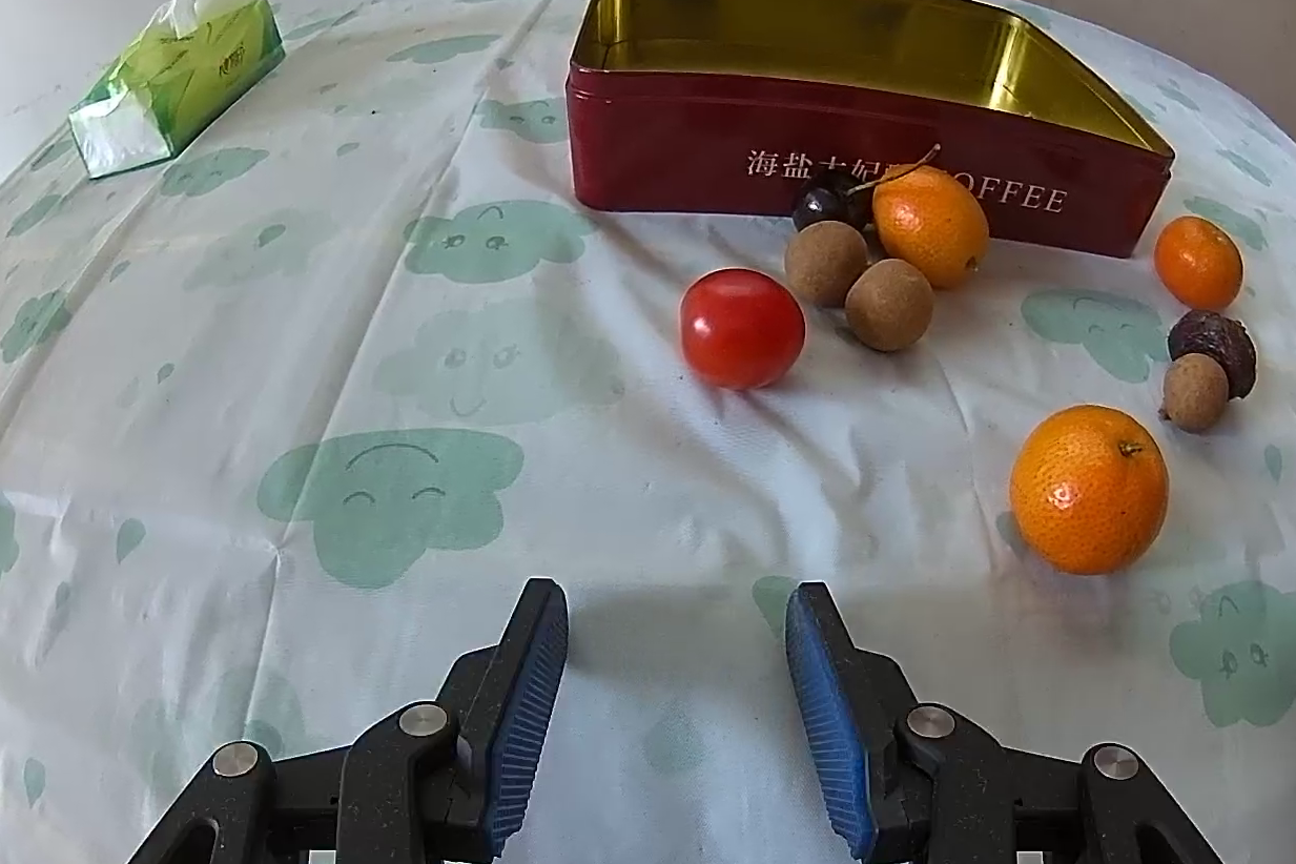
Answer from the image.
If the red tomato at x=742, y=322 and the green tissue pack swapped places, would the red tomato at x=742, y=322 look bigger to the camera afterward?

no

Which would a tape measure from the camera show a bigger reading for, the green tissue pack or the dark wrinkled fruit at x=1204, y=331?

the green tissue pack

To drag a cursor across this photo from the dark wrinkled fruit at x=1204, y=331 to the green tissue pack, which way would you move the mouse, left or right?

left

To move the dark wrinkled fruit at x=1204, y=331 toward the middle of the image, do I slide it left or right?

left

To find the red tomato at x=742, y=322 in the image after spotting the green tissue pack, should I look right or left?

right

